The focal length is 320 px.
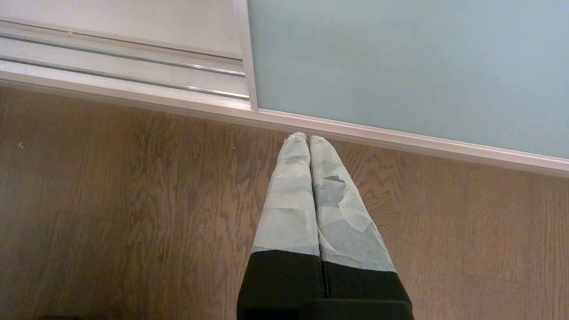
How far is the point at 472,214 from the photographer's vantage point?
61.8 cm

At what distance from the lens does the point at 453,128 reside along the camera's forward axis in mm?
487

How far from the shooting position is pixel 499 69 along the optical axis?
319mm

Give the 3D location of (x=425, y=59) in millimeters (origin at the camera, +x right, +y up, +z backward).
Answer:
(137, 99, -319)

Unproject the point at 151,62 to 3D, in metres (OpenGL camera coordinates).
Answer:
(-0.230, 0.167, -0.549)

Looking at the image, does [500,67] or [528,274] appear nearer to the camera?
[500,67]

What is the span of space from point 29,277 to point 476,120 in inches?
30.34

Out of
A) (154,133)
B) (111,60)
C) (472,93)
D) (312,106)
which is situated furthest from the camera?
(154,133)

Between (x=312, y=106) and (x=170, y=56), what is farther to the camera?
(x=170, y=56)

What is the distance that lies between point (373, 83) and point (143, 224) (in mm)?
460

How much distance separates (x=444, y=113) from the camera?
1.440 ft

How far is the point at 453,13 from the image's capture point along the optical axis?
0.251 m

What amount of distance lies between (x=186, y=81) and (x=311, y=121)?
22.6 cm

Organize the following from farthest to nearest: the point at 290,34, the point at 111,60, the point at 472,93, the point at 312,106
the point at 111,60, the point at 312,106, the point at 472,93, the point at 290,34

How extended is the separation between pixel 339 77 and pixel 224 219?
13.45 inches

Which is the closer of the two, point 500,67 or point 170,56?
point 500,67

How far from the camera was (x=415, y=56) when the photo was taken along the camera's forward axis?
31.5 centimetres

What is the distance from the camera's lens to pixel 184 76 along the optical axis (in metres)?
0.550

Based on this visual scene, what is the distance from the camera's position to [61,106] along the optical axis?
594 millimetres

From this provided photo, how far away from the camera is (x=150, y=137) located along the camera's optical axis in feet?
1.964

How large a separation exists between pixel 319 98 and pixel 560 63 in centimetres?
25.5

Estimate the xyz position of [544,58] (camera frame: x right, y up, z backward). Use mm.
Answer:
(232, 91, -292)

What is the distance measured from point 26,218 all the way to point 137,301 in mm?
252
